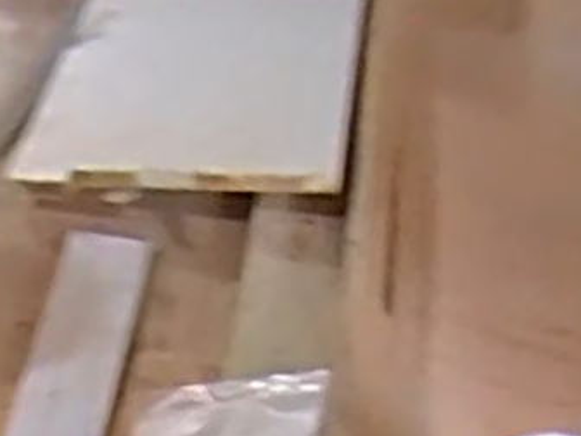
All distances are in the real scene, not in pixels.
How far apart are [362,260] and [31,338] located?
26.0 centimetres

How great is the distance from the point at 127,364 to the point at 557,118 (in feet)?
1.603

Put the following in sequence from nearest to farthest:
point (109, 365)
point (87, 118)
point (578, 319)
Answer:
point (109, 365) < point (578, 319) < point (87, 118)

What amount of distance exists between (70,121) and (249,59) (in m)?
0.183

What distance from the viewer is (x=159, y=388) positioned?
2.992 ft

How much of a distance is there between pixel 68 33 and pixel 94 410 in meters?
0.466

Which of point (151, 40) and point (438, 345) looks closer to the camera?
point (438, 345)

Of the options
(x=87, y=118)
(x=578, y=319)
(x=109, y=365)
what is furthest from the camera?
(x=87, y=118)

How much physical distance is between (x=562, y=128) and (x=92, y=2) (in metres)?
0.464

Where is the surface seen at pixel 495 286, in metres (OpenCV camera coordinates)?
(0.159, 0.054, 1.040)

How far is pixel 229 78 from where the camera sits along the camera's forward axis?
1.176m

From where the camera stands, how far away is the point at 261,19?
126.6 cm

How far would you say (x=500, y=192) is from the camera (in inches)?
44.44

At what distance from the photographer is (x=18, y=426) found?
899 mm

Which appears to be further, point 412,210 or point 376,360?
point 412,210

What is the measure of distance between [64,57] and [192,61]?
12.1 cm

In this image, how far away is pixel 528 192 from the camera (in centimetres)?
113.2

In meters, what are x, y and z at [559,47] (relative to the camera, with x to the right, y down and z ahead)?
(0.272, -0.174, 1.372)

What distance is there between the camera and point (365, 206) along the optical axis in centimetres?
105.5

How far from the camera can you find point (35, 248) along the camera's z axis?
3.431ft

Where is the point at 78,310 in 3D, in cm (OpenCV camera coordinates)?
(-16.2, 7.1, 98.2)

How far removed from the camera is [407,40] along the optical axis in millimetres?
1210

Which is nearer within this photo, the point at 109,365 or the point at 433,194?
the point at 109,365
